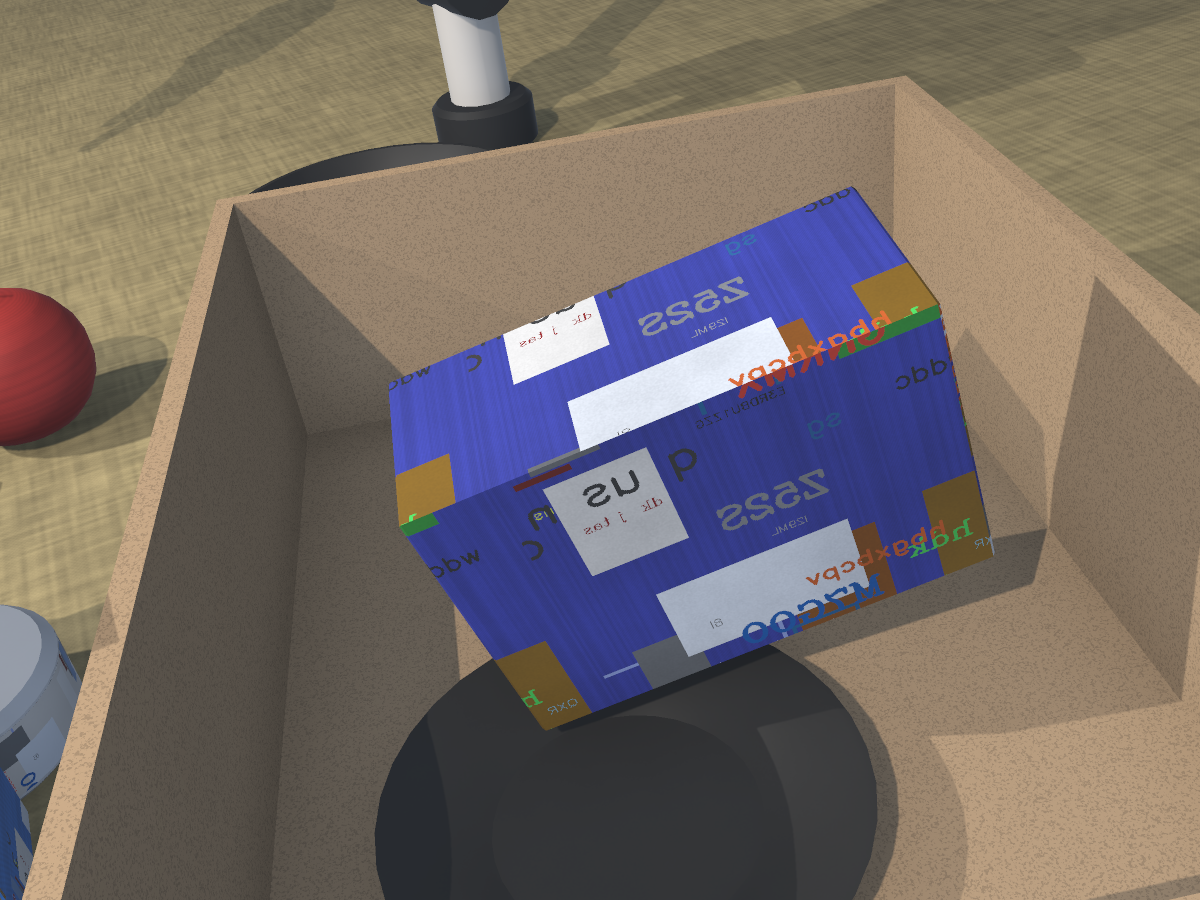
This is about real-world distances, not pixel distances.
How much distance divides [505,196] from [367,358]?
0.326ft

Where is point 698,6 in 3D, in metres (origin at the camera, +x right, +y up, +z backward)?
(0.088, 0.397, -1.079)

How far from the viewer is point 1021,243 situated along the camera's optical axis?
0.424 m

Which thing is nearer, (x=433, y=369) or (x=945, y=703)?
(x=433, y=369)

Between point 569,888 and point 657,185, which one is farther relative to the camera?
point 657,185

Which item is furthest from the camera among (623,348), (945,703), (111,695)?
(945,703)

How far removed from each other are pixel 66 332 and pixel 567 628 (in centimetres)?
35.0

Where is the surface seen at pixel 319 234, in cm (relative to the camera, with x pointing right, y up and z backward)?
(-12.0, 9.2, -51.4)

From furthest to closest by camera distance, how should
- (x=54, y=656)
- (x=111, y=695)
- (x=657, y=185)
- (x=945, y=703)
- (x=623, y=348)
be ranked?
(x=657, y=185) > (x=54, y=656) > (x=945, y=703) > (x=623, y=348) > (x=111, y=695)

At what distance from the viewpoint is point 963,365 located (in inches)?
19.75

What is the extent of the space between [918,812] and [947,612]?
0.087 metres

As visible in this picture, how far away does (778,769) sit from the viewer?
363 mm

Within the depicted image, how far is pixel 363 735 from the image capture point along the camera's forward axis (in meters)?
0.407

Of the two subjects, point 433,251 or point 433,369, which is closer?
point 433,369

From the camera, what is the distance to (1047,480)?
0.441 meters

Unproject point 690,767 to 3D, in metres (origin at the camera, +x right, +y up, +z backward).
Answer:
(0.028, -0.098, -0.373)

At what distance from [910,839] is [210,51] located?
1065 millimetres

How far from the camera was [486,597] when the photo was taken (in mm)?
339

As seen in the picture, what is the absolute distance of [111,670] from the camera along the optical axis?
0.274 metres

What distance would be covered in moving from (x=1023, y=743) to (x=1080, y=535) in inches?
3.51

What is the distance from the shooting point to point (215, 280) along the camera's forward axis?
44.3 centimetres

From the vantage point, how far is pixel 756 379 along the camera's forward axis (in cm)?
30.7

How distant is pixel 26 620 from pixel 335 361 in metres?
0.178
